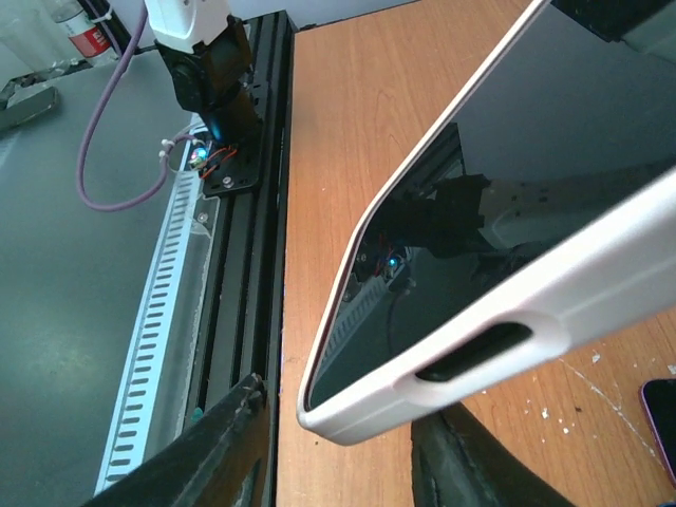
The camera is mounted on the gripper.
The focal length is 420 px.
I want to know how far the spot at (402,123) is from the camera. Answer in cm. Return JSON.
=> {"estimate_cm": 48}
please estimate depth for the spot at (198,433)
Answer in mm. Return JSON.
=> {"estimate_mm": 64}
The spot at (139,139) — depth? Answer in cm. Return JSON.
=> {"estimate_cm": 59}
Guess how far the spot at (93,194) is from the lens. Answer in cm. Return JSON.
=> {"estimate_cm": 55}
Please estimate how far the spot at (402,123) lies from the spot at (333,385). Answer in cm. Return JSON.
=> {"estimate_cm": 44}
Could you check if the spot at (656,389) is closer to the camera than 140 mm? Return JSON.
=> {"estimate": false}
